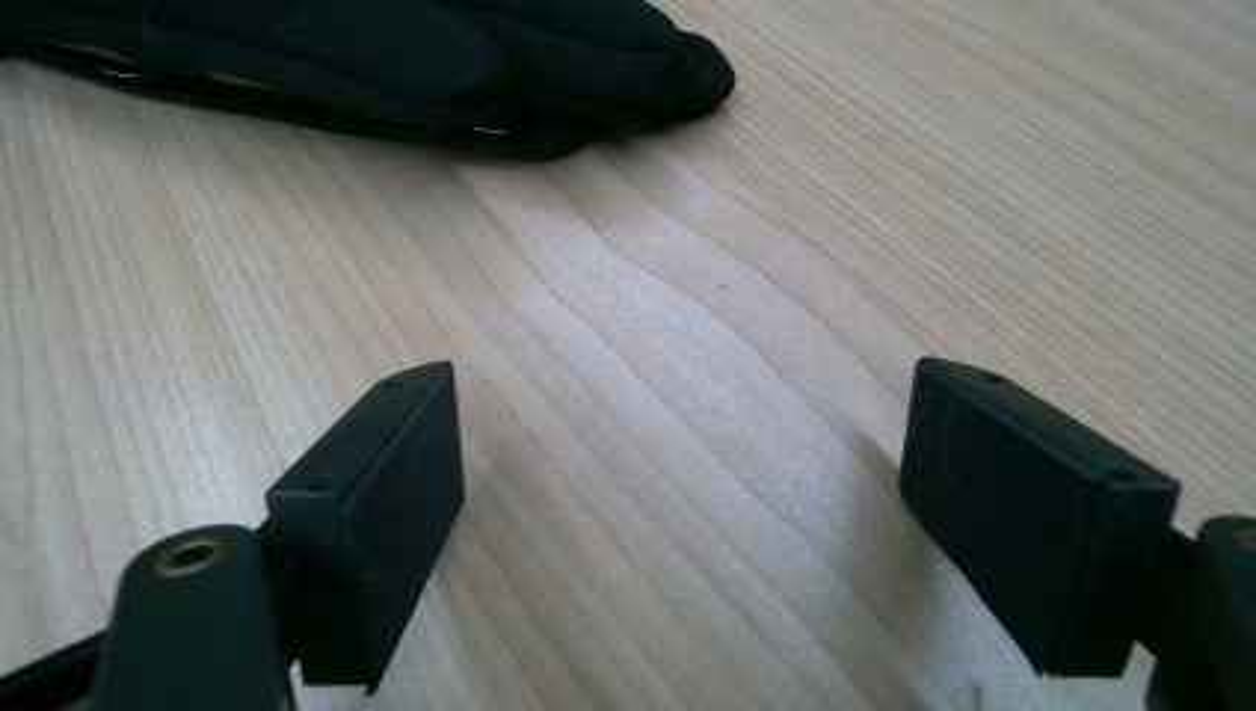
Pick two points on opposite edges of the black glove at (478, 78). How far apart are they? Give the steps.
Actual span ≈ 15.0 cm
Edges: (96, 78), (733, 78)
Span in the image = 733 - 96 = 637 px
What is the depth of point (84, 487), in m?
0.104
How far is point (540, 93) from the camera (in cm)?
13.3
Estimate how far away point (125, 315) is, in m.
0.120
